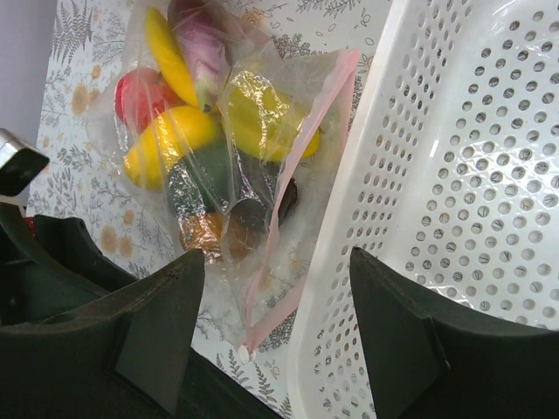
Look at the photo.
| nearest pick (pixel (x=466, y=312), pixel (x=55, y=125)) | Pixel (x=466, y=312). |
| camera-nearest of pixel (x=83, y=162) and pixel (x=424, y=154) | Pixel (x=424, y=154). |
| pixel (x=199, y=366) or pixel (x=147, y=375) farther away | Pixel (x=199, y=366). |
